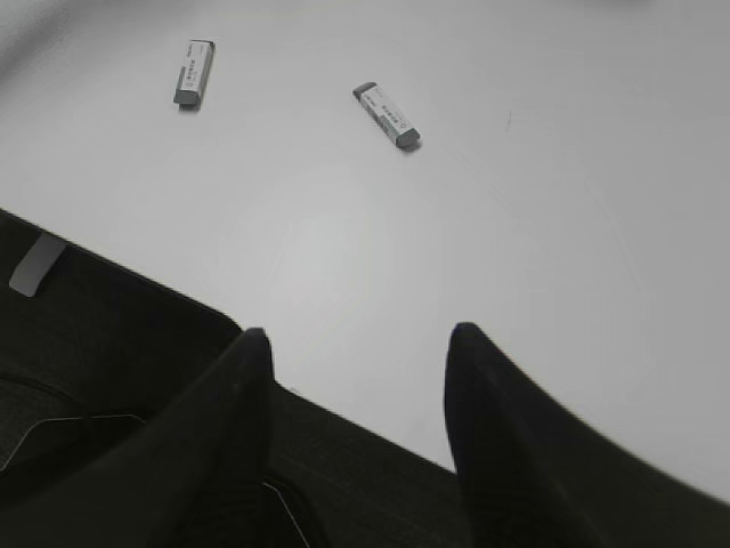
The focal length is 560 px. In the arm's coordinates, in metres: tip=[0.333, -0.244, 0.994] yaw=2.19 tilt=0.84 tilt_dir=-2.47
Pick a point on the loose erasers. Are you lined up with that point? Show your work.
Loose erasers: pixel (195, 71)
Going straight down, the gripper lands at: (382, 483)
Gap right in the image: about -0.124 m
Gap up in the image: about 0.258 m
Image right, in the arm's axes = (cos(yaw), sin(yaw)) = (cos(2.19), sin(2.19)) = (-0.580, 0.814)
Image up, in the arm's axes = (-sin(yaw), cos(yaw)) = (-0.814, -0.580)
Move = gap right * image right + gap up * image up = -0.124 * (-0.580, 0.814) + 0.258 * (-0.814, -0.580) = (-0.138, -0.251) m
Goal = tip + move = (0.333, -0.244) + (-0.138, -0.251) = (0.195, -0.495) m
Distance to move = sqrt((-0.138)^2 + (-0.251)^2) = 0.286 m
Lined up (within 0.02 m)? 0.286 >= 0.02, so no
